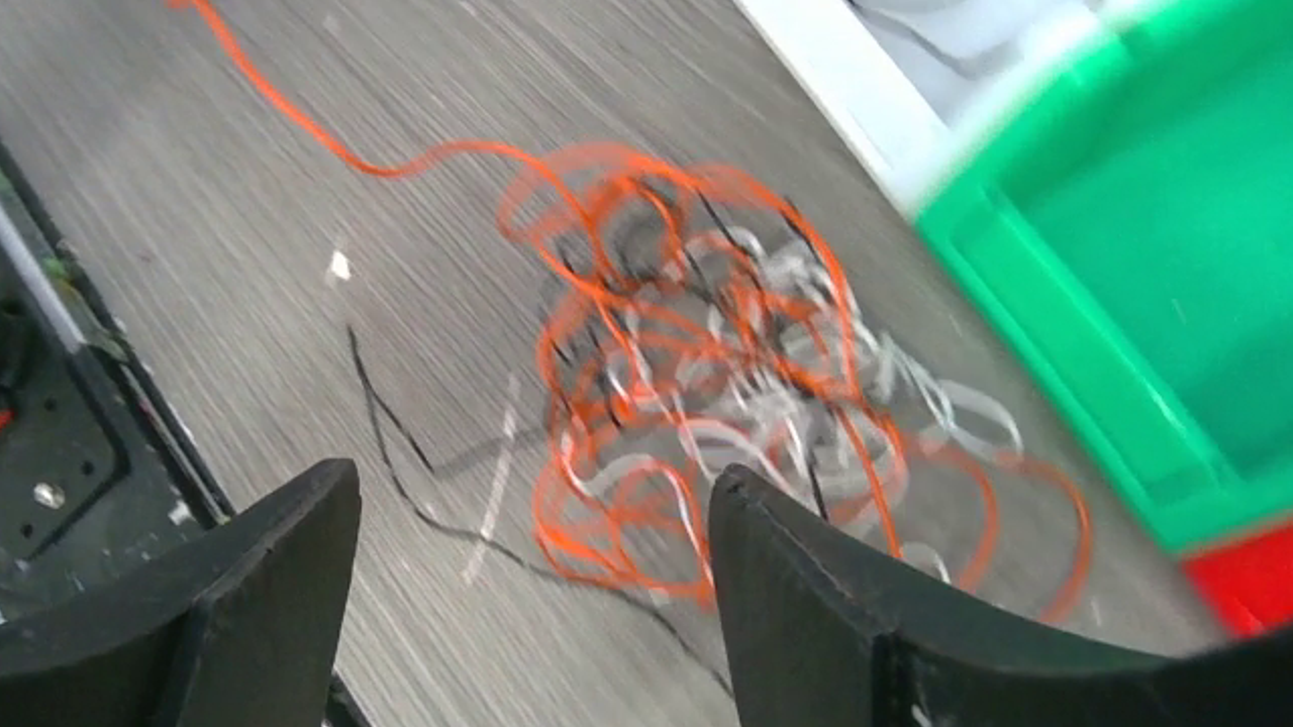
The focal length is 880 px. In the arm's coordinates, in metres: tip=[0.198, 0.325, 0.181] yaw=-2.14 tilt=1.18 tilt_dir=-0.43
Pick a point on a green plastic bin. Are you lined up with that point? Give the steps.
Green plastic bin: at (1170, 223)
Where the gripper would land if lowered straight down: (683, 555)
Offset right in the picture: about 0.161 m
Offset up in the picture: about 0.098 m
Picture right, in the arm's axes = (cos(yaw), sin(yaw)) = (cos(-2.14), sin(-2.14)) = (-0.539, -0.842)
Picture up, in the arm's axes = (-sin(yaw), cos(yaw)) = (0.842, -0.539)
Move = offset right * picture right + offset up * picture up = 0.161 * (-0.539, -0.842) + 0.098 * (0.842, -0.539) = (-0.004, -0.188) m
Goal = tip + move = (0.198, 0.325) + (-0.004, -0.188) = (0.194, 0.137) m
Distance to move = sqrt((-0.004)^2 + (-0.188)^2) = 0.188 m
Lined up (within 0.02 m)? 0.188 >= 0.02, so no
